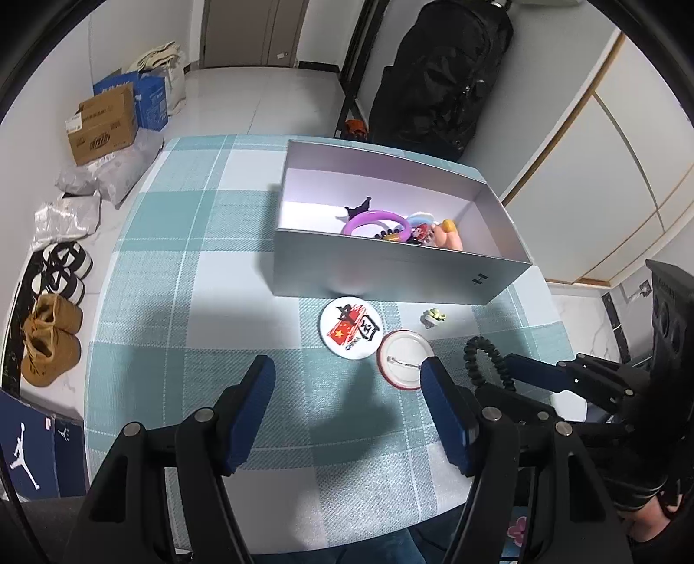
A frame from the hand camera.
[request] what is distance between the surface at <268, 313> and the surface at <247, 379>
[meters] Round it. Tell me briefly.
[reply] Just about 0.08m.
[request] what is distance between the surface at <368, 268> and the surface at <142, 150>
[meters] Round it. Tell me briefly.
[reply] Just about 1.06m.
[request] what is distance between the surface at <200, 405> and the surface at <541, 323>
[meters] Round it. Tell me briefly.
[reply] Just about 0.31m.
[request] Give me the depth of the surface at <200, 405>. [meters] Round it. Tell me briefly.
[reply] Looks like 0.13m.
